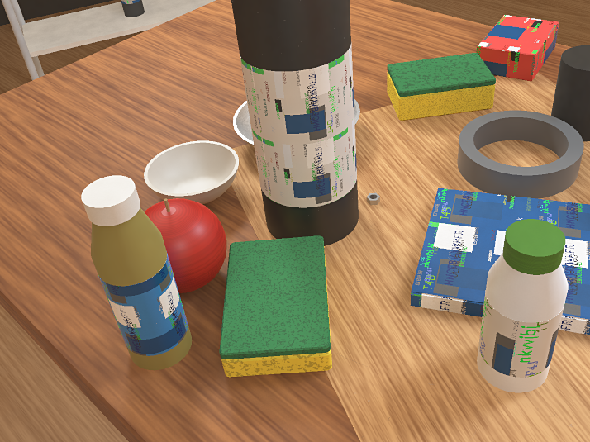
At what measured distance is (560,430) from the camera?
0.377 m

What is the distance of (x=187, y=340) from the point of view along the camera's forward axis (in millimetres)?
445

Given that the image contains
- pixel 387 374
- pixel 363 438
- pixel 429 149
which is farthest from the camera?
pixel 429 149

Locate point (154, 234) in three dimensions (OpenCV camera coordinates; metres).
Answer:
(-0.083, 0.008, 0.390)

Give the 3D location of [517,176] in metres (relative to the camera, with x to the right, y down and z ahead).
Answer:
(0.175, -0.035, 0.525)

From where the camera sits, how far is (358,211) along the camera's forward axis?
535mm

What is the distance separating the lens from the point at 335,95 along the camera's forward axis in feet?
1.455

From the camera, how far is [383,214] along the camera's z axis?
540mm

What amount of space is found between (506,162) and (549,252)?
0.255 metres

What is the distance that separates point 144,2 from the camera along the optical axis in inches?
81.34

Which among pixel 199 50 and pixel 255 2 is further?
pixel 199 50

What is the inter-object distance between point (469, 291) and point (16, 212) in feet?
1.300

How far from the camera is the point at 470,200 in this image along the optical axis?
1.716 feet

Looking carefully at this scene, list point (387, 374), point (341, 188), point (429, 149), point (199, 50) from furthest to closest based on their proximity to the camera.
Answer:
point (199, 50) → point (429, 149) → point (341, 188) → point (387, 374)

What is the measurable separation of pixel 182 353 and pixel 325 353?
9.8 centimetres

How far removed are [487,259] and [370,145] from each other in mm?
189

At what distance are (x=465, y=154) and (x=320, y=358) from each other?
23.4 cm

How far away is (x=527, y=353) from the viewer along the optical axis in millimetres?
375

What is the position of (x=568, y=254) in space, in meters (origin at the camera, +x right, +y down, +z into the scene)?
(0.191, 0.024, 0.466)

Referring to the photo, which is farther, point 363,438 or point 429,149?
point 429,149

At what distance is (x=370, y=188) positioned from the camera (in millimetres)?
569

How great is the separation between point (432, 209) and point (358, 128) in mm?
156

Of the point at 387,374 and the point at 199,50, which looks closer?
the point at 387,374
